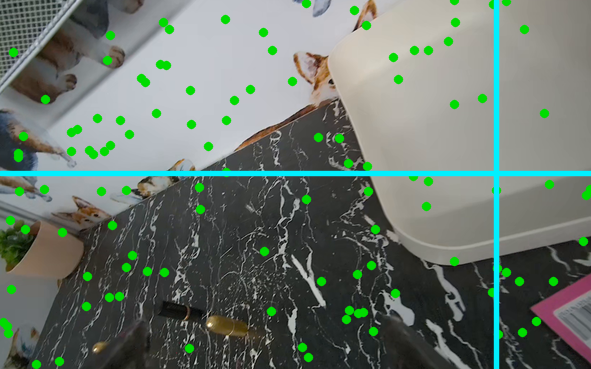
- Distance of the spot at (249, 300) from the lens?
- 351 millimetres
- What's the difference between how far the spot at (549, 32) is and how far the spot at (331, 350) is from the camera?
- 60 millimetres
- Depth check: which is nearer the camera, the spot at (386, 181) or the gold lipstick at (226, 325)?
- the gold lipstick at (226, 325)
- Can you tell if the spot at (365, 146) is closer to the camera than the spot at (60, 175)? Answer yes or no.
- yes
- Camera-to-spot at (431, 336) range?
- 250 millimetres
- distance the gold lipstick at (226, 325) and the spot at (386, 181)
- 276 millimetres
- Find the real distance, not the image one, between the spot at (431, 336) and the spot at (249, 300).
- 228 millimetres
